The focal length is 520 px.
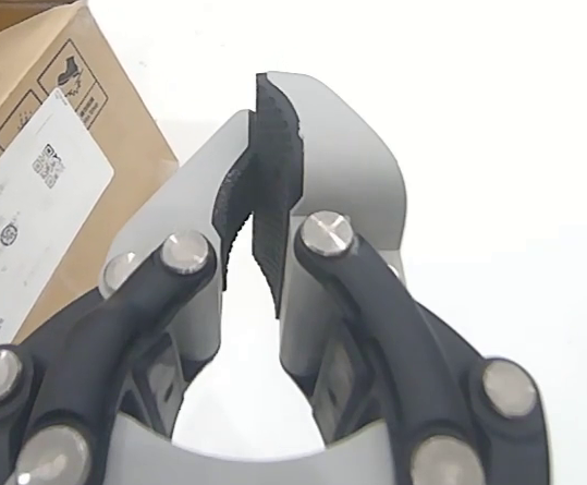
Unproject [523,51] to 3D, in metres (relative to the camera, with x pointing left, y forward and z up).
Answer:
(-0.176, 0.384, 0.142)

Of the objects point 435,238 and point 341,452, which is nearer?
point 341,452

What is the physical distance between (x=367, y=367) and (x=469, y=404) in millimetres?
14

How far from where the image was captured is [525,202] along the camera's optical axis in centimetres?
32.7

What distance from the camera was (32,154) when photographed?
0.831 feet

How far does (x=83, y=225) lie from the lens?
30.0 centimetres

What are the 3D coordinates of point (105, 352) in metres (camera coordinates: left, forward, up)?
(0.026, 0.073, -0.015)

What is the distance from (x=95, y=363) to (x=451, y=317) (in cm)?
26.1

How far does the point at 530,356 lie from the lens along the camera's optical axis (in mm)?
288

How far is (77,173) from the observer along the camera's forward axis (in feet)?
0.937

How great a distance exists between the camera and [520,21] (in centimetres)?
39.9

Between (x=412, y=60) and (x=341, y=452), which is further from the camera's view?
(x=412, y=60)

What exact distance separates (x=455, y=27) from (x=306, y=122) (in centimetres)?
36.6

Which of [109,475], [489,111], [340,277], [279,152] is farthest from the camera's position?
[489,111]

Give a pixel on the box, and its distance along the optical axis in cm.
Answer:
(64, 93), 26.2 cm

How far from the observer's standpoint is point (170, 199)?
0.326ft

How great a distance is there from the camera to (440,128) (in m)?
0.366

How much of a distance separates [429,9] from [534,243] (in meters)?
0.230
